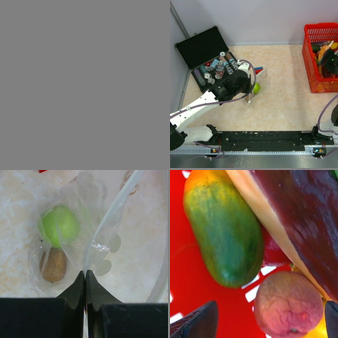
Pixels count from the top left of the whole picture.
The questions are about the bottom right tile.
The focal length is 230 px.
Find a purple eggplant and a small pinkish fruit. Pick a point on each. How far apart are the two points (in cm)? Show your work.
Purple eggplant: at (318, 223), depth ≈ 14.2 cm
Small pinkish fruit: at (288, 304), depth ≈ 19.1 cm
Gap across the image ≈ 5.9 cm
Depth gap = 19.1 − 14.2 = 4.9 cm
Straight-line distance = √(gap across the image² + depth gap²) = √(5.9² + 4.9²) = 7.7 cm
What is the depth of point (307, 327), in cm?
20.0
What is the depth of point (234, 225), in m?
0.172
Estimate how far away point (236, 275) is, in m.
0.169
